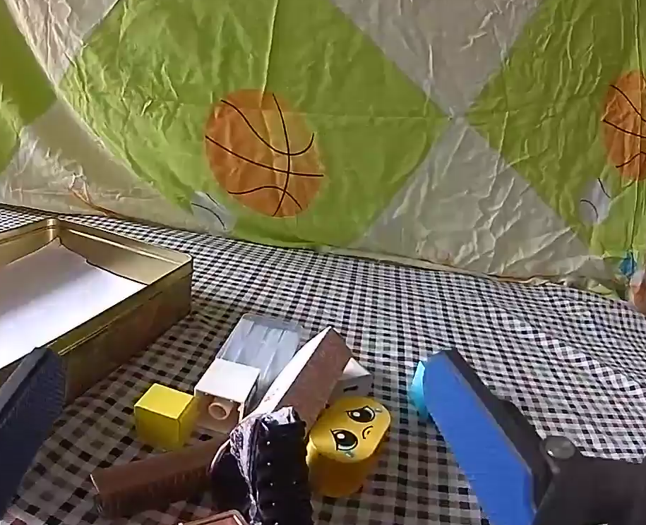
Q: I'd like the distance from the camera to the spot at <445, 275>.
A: 57.7 centimetres.
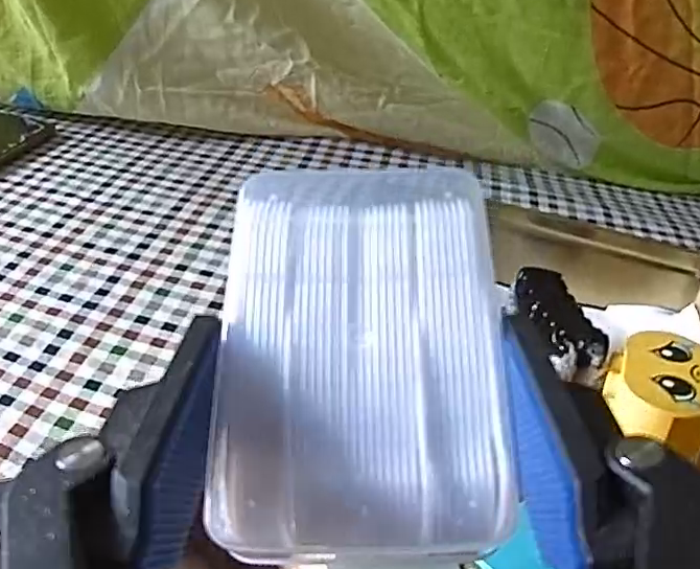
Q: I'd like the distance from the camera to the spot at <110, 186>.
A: 39.0 centimetres.
